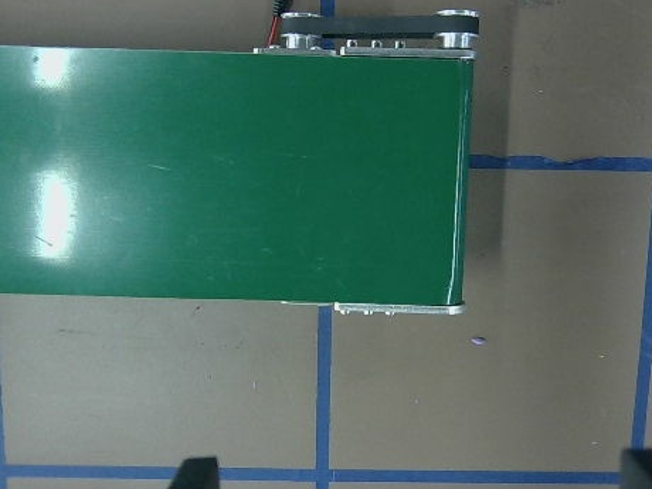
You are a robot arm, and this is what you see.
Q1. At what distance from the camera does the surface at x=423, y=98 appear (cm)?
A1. It's about 38.2 cm away.

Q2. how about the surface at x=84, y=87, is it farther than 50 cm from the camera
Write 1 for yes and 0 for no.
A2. 0

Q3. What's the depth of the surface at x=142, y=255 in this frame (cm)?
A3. Maybe 40.9 cm.

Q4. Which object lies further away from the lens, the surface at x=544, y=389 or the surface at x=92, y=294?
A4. Probably the surface at x=544, y=389.

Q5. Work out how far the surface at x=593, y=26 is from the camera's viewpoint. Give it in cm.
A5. Maybe 43.5 cm.

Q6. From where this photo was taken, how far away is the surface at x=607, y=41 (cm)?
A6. About 43.6 cm.

